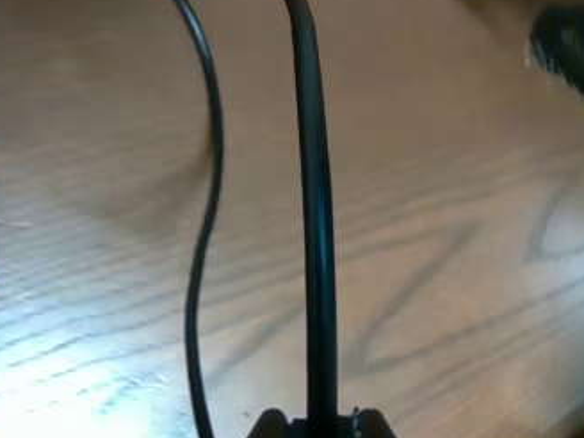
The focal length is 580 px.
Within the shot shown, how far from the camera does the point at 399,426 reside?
1.055 ft

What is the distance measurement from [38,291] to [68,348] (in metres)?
0.026

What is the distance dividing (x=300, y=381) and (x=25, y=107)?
173mm

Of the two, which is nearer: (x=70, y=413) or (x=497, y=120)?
(x=70, y=413)

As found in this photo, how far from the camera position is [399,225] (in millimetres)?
303

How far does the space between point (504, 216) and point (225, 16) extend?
198mm

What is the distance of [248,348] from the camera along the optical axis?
0.886ft

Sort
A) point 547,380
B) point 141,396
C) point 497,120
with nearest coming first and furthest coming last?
point 141,396 → point 497,120 → point 547,380

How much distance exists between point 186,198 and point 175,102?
4.0cm

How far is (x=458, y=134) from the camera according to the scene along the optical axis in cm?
31.3

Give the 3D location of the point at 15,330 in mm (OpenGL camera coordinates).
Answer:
(-105, -42, -223)

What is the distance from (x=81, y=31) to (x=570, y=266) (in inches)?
12.65

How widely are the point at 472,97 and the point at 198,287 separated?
0.180m

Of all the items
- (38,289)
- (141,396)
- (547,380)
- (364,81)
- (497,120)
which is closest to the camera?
(38,289)

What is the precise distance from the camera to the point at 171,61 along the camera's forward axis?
0.777 feet

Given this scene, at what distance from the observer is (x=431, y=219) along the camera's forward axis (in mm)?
312

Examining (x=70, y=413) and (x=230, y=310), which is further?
(x=230, y=310)

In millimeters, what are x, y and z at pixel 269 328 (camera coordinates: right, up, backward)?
(-10, -52, -274)

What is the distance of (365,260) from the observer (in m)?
0.295

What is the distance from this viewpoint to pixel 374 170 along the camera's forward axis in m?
0.290

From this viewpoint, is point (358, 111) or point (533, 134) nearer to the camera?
point (358, 111)

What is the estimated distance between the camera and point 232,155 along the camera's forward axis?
0.834ft

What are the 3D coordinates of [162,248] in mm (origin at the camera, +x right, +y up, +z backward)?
(-54, -12, -245)
